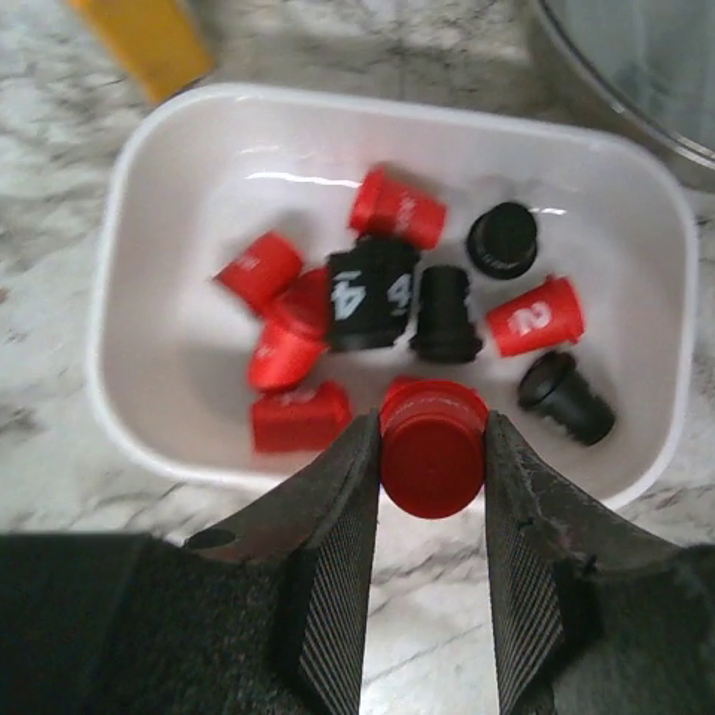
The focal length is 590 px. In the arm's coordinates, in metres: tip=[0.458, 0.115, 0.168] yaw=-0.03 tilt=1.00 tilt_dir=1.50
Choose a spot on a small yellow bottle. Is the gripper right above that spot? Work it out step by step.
Small yellow bottle: pixel (151, 36)
Going straight down, the gripper lands at: (418, 431)
Gap right in the image ~ -0.118 m
Gap up in the image ~ 0.174 m
Image right, in the arm's axes = (cos(yaw), sin(yaw)) = (cos(-0.03), sin(-0.03)) = (1.000, -0.030)
Image up, in the arm's axes = (-sin(yaw), cos(yaw)) = (0.030, 1.000)
Move = gap right * image right + gap up * image up = -0.118 * (1.000, -0.030) + 0.174 * (0.030, 1.000) = (-0.113, 0.178) m
Goal = tip + move = (0.458, 0.115) + (-0.113, 0.178) = (0.345, 0.293) m
Distance to move = sqrt((-0.113)**2 + 0.178**2) = 0.211 m
Lined up (within 0.02 m)? 0.211 >= 0.02, so no
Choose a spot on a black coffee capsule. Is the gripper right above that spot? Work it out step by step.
Black coffee capsule: pixel (554, 391)
Going straight down, the gripper lands at: (418, 431)
Gap right in the image ~ 0.065 m
Gap up in the image ~ 0.020 m
Image right, in the arm's axes = (cos(yaw), sin(yaw)) = (cos(-0.03), sin(-0.03)) = (1.000, -0.030)
Image up, in the arm's axes = (-sin(yaw), cos(yaw)) = (0.030, 1.000)
Move = gap right * image right + gap up * image up = 0.065 * (1.000, -0.030) + 0.020 * (0.030, 1.000) = (0.066, 0.018) m
Goal = tip + move = (0.458, 0.115) + (0.066, 0.018) = (0.524, 0.133) m
Distance to move = sqrt(0.066**2 + 0.018**2) = 0.068 m
Lined up (within 0.02 m)? 0.068 >= 0.02, so no
